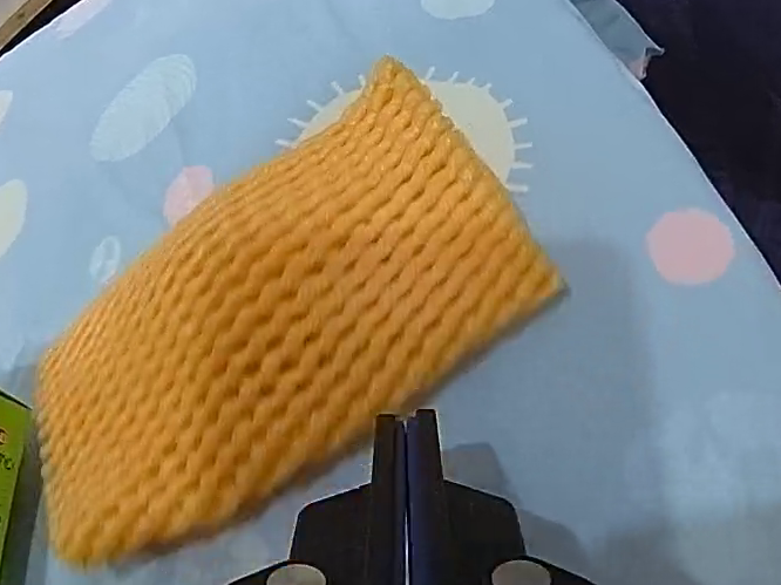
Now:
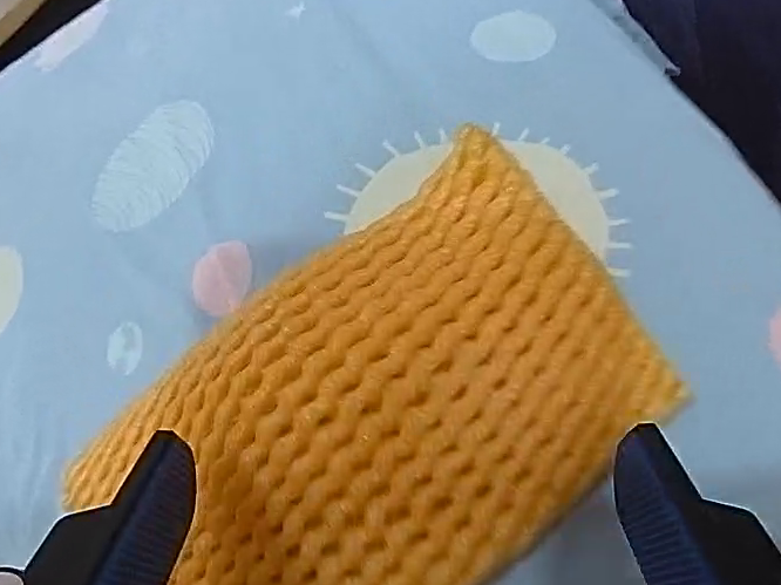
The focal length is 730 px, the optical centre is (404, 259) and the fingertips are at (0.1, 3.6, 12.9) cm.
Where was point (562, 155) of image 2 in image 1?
[483, 92]
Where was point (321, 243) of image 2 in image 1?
[264, 159]
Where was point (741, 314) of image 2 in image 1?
[626, 226]
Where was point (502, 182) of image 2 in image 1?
[405, 99]
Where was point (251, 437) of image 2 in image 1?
[184, 312]
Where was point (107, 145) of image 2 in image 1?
[108, 94]
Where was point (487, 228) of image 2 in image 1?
[399, 143]
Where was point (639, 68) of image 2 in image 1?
[567, 23]
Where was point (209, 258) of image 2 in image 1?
[179, 180]
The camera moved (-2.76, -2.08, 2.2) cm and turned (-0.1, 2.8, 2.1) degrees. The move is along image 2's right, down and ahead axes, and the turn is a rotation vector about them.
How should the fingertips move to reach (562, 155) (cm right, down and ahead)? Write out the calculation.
In image 1: (483, 92)
Lens distortion: small
Without the rotation = (483, 92) rotated by (0.1, -2.8, -2.1) degrees = (441, 89)
Disparity in x = 441 - 562 = -121 px
Pixels from centre = 441 - 404 = 37 px
Depth = (focal length * move right - pixels from centre * move ahead) / disparity = (730 * (-2.76) - 37 * 2.2) / (-121) = (-2014.8 - 81.4) / (-121) = -2096.2 / (-121) = 17.3 cm
Right of the camera = (x - centre x) * depth / focal length = (562 - 404) * 17.3 / 730 = 3.7 cm
Down from the camera = (y - centre y) * depth / focal length = (155 - 259) * 17.3 / 730 = -2.5 cm
From the fingertips = (right, down, depth) - fingertips = (3.7, -2.5, 17.3) - (0.1, 3.6, 12.9) = (3.6, -6.1, 4.4) cm
Between the fingers? no
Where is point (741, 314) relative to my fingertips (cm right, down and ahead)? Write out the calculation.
In image 1: (626, 226)
Lens distortion: too large to triangulate
Depth ≈ 13.6 cm
Right of the camera ≈ 6.8 cm
Down from the camera ≈ 1.1 cm
From the fingertips = (right, down, depth) - fingertips = (6.8, 1.1, 13.6) - (0.1, 3.6, 12.9) = (6.7, -2.5, 0.7) cm
Between the fingers? no
